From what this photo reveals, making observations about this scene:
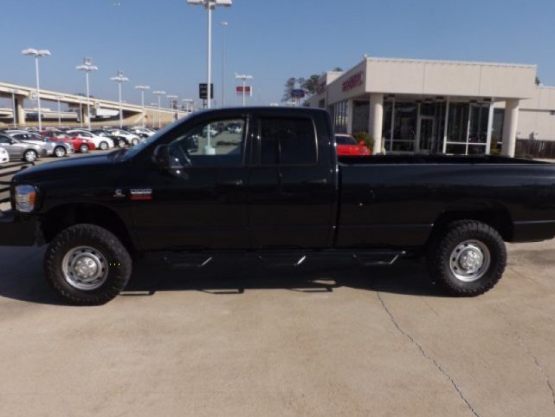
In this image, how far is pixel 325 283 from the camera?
6095 millimetres

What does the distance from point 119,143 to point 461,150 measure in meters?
28.6

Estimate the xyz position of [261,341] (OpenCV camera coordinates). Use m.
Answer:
(-0.14, 1.18, 4.44)

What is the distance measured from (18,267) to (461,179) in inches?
226

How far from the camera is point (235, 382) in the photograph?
3736mm

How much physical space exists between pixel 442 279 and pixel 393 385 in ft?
7.07

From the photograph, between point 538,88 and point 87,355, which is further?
point 538,88

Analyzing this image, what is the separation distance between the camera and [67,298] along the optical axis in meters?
5.24

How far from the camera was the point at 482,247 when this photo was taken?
5.59 metres

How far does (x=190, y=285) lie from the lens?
599 centimetres

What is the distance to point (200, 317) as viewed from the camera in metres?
4.98

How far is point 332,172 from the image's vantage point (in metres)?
5.27

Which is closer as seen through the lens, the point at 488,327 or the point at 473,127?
the point at 488,327

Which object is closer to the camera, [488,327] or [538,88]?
[488,327]

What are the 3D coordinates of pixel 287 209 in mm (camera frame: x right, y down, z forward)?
(110, 10, 5270)

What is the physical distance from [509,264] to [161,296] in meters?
4.84

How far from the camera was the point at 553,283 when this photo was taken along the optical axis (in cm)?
620

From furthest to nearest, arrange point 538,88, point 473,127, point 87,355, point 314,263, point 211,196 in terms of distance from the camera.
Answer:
1. point 538,88
2. point 473,127
3. point 314,263
4. point 211,196
5. point 87,355

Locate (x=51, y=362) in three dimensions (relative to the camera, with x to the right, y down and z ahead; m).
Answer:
(-1.83, 1.25, 4.04)

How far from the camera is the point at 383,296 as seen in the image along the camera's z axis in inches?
222

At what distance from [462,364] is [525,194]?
7.91 ft

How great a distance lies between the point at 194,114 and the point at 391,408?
135 inches

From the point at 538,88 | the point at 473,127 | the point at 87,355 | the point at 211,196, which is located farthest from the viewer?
the point at 538,88
